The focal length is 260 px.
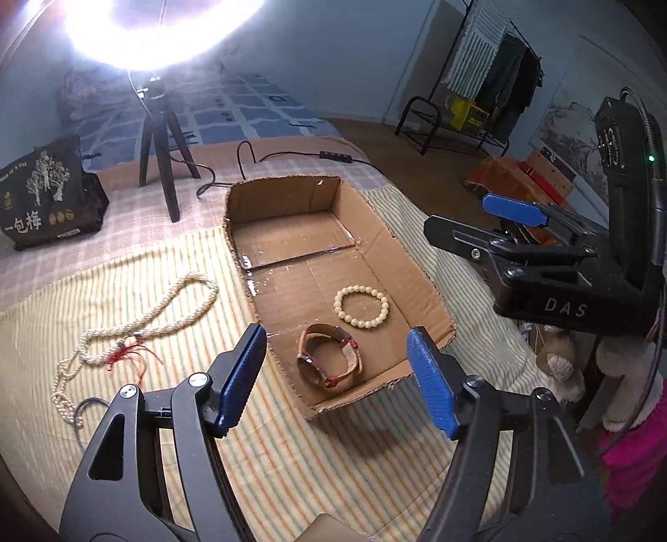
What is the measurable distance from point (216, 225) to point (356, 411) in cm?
28.6

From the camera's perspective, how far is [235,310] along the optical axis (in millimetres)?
251

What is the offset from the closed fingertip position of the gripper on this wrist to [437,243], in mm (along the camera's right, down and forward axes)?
(58, -46, 6)

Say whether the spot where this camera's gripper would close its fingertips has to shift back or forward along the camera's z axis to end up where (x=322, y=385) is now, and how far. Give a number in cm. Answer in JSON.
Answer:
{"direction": "forward", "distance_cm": 7.7}

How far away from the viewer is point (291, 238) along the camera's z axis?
32.9 cm

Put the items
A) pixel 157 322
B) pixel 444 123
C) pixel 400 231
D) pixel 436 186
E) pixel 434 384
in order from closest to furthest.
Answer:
pixel 434 384 → pixel 157 322 → pixel 400 231 → pixel 436 186 → pixel 444 123

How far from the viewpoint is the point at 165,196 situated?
30.0 cm

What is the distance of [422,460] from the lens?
0.625 ft

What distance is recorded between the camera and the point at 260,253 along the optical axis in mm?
300

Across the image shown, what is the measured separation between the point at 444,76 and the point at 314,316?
1.99 metres

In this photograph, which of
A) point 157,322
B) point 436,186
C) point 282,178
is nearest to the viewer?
point 157,322

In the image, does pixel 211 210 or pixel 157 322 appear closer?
pixel 157 322

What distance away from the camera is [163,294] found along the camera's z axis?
23.5cm

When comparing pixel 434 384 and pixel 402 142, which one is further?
pixel 402 142

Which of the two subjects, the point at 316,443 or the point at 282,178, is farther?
the point at 282,178

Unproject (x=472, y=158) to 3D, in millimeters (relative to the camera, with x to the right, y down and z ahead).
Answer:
(1368, -1031, 2127)

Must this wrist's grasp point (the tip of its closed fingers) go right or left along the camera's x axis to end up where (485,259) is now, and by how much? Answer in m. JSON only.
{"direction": "right", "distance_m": 0.071}

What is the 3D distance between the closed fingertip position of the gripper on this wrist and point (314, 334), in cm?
12.7

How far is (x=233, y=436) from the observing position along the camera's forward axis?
0.17 metres

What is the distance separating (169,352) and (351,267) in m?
0.23

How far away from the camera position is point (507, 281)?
8.1 cm

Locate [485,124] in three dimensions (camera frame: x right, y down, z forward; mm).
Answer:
(1432, -1310, 1863)

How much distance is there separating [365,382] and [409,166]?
1.52 m

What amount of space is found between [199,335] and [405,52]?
7.378ft

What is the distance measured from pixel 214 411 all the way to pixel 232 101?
95.7 centimetres

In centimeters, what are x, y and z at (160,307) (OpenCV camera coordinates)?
(-18.4, 4.8, 22.5)

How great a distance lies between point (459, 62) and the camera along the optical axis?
1254mm
